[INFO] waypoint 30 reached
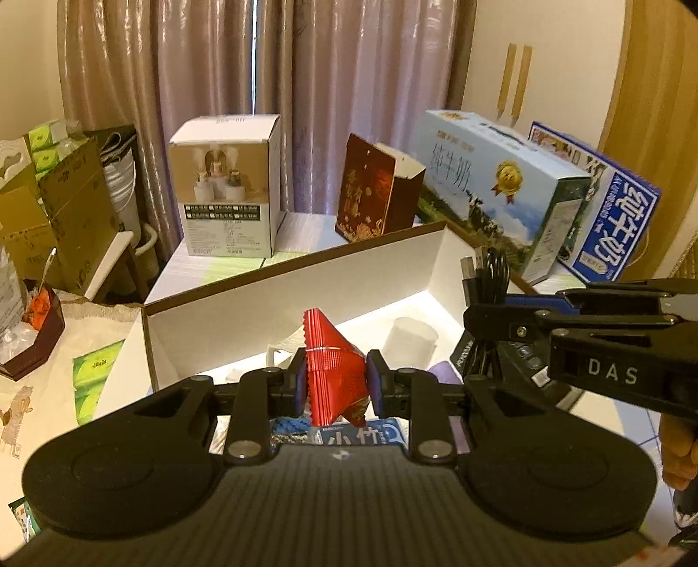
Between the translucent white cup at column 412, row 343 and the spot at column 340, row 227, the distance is 23 centimeters.
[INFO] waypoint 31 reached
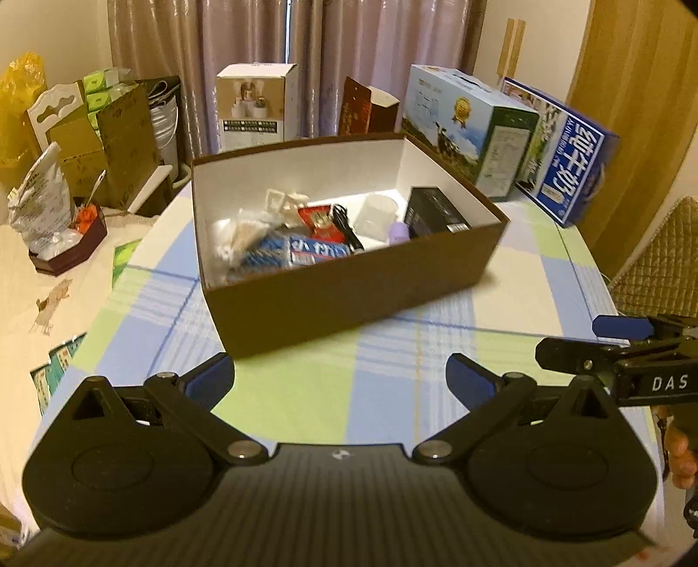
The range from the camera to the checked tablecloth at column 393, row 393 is 32 centimeters.
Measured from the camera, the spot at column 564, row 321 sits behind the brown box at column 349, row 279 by 9 centimeters.
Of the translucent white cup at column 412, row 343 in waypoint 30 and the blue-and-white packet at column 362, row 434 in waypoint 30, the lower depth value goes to the blue-and-white packet.
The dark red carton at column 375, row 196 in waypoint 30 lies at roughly 43 centimeters from the camera.
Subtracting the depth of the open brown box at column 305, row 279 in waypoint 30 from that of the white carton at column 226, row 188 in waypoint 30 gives 8 centimeters.
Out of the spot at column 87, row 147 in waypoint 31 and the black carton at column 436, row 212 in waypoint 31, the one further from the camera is the spot at column 87, row 147 in waypoint 31.
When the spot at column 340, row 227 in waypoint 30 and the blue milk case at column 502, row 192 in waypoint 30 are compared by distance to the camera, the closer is the blue milk case at column 502, row 192 in waypoint 30.
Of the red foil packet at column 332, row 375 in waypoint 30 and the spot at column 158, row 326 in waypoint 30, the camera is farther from the spot at column 158, row 326 in waypoint 30.
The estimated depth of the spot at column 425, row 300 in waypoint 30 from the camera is 43 centimeters.
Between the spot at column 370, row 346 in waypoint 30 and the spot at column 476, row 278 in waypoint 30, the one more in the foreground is the spot at column 476, row 278 in waypoint 30.
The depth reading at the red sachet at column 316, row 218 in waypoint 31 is 46 centimeters.
